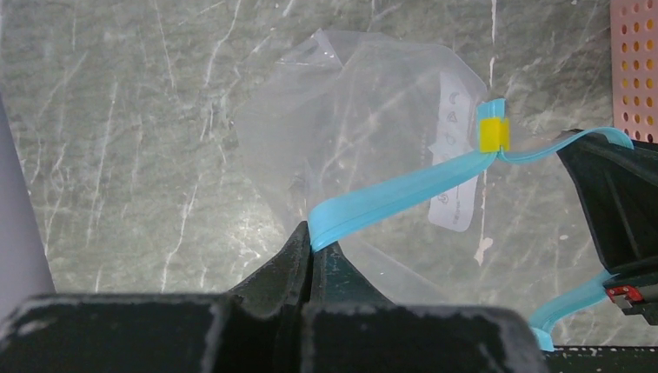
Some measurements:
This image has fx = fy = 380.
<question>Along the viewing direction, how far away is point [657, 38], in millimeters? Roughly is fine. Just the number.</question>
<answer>274</answer>
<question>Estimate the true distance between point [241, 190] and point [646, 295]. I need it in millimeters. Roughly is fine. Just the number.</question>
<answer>339</answer>
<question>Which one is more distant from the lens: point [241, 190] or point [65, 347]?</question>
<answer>point [241, 190]</answer>
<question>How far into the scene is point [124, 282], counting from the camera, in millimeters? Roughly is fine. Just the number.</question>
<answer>448</answer>
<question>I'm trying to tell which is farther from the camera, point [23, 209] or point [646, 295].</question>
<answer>point [23, 209]</answer>
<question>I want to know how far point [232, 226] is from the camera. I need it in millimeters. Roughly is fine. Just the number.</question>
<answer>417</answer>
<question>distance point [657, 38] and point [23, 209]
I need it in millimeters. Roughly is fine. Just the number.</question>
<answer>632</answer>
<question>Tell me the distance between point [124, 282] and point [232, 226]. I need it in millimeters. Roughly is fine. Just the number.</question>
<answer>158</answer>
